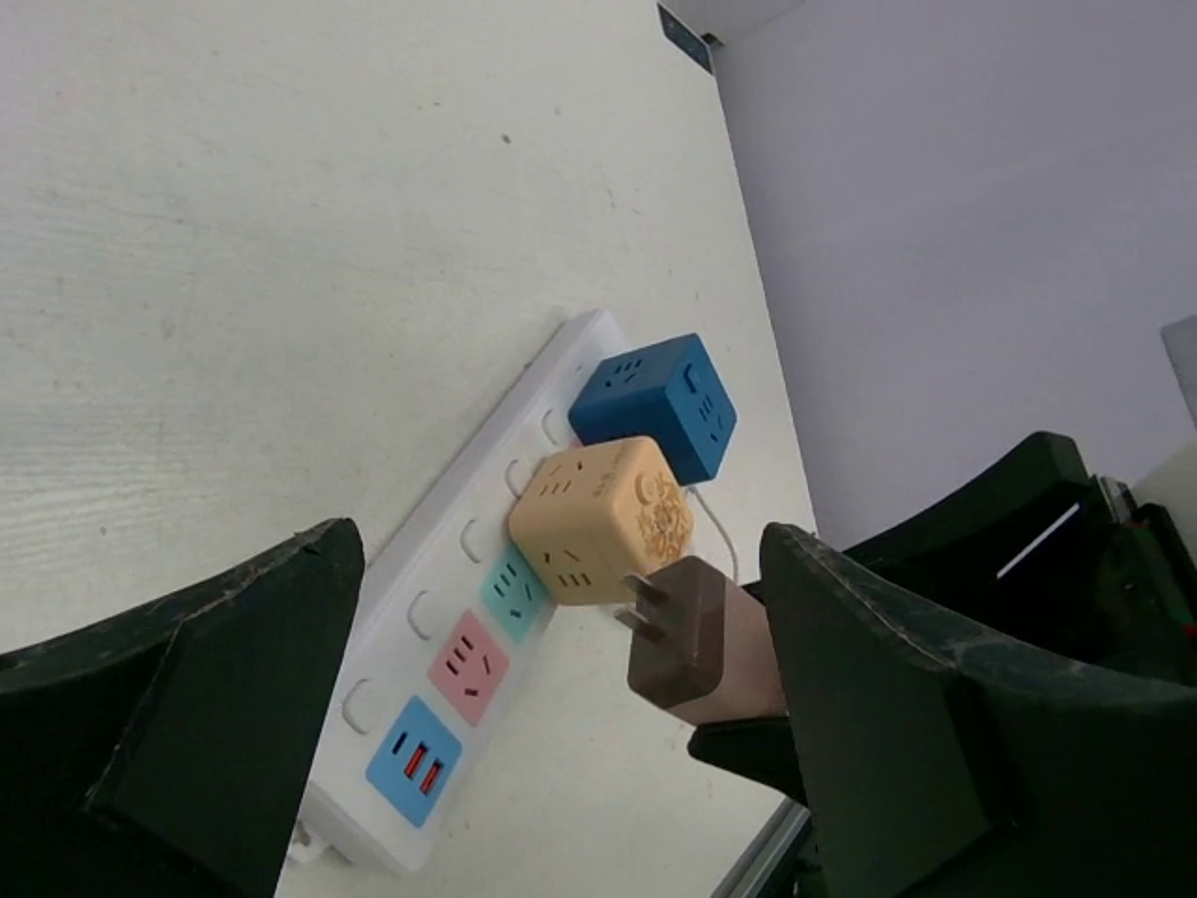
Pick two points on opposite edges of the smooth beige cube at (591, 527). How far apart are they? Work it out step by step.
Physical size ≈ 7.4 cm
Endpoints: (530, 560), (676, 483)
Size in the image = √((676 − 530)² + (560 − 483)²) = 165 px
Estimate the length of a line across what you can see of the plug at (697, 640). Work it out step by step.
Physical size ≈ 4.7 cm
Endpoints: (682, 560), (712, 720)
Size in the image = √((712 − 682)² + (720 − 560)²) = 163 px
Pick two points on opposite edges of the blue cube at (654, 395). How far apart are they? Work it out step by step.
Physical size ≈ 8.1 cm
Endpoints: (595, 372), (734, 428)
Size in the image = √((734 − 595)² + (428 − 372)²) = 150 px
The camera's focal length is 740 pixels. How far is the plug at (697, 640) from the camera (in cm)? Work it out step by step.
Depth = focal length × physical size ÷ size in the image = 740 × 4.7 ÷ 163 = 21.3 cm
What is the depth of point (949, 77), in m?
0.687
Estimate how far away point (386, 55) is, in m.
0.366
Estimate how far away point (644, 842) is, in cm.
41.6
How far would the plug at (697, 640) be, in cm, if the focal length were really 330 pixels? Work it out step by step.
Depth = focal length × physical size ÷ size in the image = 330 × 4.7 ÷ 163 = 9.5 cm
